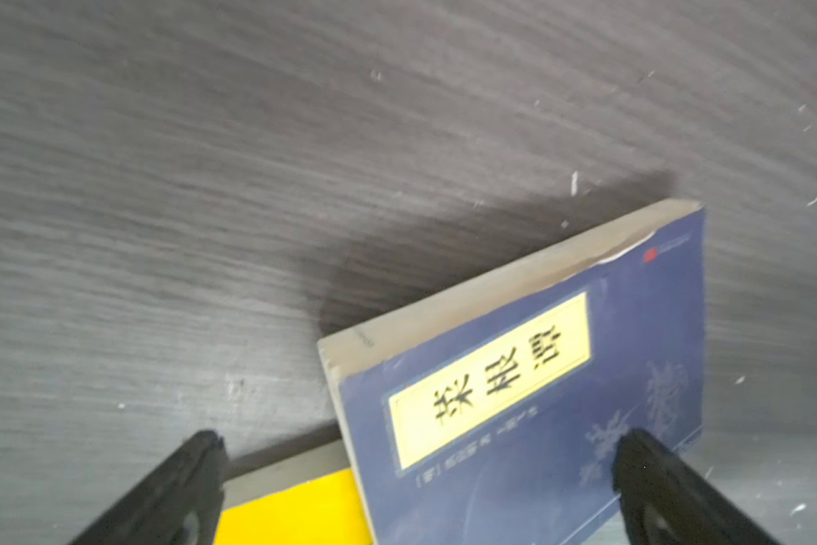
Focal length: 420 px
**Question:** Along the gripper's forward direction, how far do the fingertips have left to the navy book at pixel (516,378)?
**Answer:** Still 5.9 cm.

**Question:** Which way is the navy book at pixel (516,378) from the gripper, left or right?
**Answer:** Pretty sure it's right.

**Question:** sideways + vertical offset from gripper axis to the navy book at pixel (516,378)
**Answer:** It's 4.0 cm right and 3.9 cm down.

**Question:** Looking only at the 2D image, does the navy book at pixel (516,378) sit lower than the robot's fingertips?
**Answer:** No.

